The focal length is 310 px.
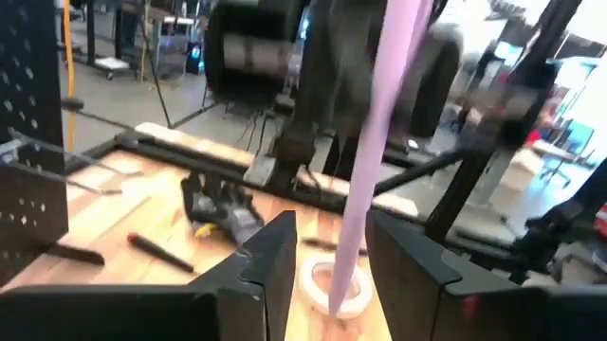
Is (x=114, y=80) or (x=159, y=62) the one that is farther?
(x=159, y=62)

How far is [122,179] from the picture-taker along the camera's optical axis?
58.0 cm

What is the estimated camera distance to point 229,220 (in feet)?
1.677

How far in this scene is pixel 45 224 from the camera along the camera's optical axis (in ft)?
1.184

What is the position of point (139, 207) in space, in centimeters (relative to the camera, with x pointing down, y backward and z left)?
(5.8, -52.2, 28.4)

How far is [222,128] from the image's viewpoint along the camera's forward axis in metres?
3.460

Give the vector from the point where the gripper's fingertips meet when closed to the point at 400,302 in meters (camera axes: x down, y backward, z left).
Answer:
(0.014, 0.031, -0.014)

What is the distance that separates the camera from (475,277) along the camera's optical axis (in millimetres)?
61

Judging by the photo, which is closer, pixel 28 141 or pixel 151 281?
pixel 28 141

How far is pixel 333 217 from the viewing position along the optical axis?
0.668 meters

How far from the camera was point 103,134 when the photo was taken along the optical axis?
2.697 metres

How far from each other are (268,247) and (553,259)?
85.4cm

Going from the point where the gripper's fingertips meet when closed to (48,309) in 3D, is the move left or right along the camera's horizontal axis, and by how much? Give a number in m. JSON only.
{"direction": "left", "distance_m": 0.040}

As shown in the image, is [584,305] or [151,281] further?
[151,281]

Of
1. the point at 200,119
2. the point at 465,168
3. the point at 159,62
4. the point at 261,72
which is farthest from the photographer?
the point at 159,62

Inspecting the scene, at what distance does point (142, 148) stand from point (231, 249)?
361mm

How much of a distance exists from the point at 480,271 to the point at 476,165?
2.057 feet

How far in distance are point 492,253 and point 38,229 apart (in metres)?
0.810

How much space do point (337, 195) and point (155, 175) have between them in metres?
0.396

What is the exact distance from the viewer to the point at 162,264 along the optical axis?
0.430m

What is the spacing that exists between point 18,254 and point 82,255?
7.0cm

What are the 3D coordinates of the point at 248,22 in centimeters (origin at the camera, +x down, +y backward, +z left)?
(-8.4, -16.9, 3.2)

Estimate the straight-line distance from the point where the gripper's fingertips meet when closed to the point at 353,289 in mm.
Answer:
415

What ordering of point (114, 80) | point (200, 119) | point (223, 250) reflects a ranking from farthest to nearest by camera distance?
1. point (114, 80)
2. point (200, 119)
3. point (223, 250)

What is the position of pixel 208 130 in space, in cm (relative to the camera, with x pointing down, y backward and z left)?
(-46.9, -329.6, 105.1)

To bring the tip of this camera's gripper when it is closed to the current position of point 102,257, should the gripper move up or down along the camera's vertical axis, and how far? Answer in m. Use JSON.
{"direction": "down", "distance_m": 0.090}

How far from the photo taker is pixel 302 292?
0.452m
